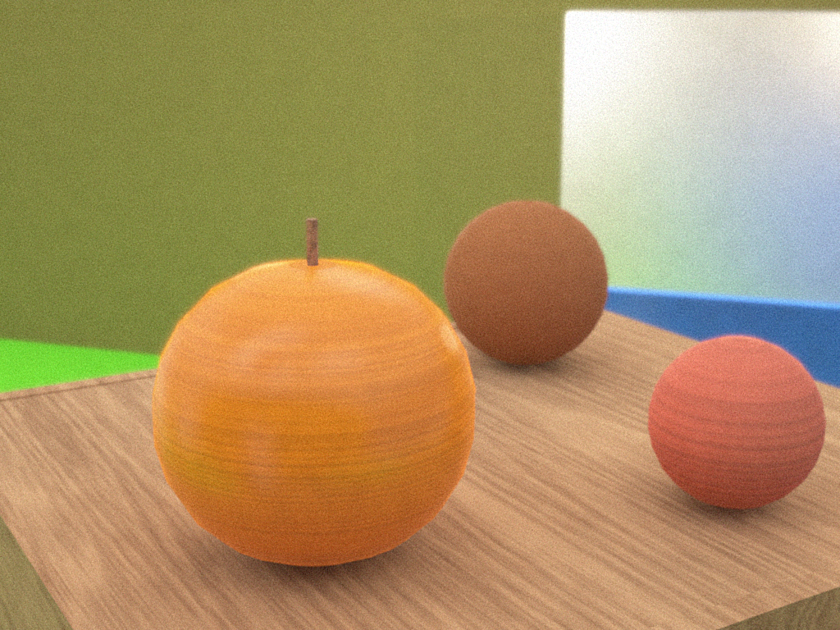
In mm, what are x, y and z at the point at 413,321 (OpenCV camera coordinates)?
(-1, 1, 253)

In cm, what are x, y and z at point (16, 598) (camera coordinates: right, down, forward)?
(-9.8, 6.9, 29.2)

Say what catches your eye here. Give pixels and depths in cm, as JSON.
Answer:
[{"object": "ball", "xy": [526, 282], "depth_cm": 38.9}]

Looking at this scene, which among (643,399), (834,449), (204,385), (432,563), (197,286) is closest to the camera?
(204,385)

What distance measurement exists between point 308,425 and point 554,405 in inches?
6.12

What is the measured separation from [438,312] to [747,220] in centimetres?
267.3

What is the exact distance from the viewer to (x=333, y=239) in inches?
171.25

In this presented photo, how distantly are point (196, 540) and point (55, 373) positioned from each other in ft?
14.42

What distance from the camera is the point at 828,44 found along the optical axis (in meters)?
2.67

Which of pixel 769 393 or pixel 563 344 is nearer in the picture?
pixel 769 393

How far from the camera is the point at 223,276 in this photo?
14.859ft

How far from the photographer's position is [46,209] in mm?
4708

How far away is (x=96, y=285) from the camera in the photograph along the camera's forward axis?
4720mm

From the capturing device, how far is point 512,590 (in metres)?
0.26

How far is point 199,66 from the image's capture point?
171.38 inches

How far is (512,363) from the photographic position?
42.1 centimetres

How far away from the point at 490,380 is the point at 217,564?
15.3cm

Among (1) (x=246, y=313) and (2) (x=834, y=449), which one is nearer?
(1) (x=246, y=313)
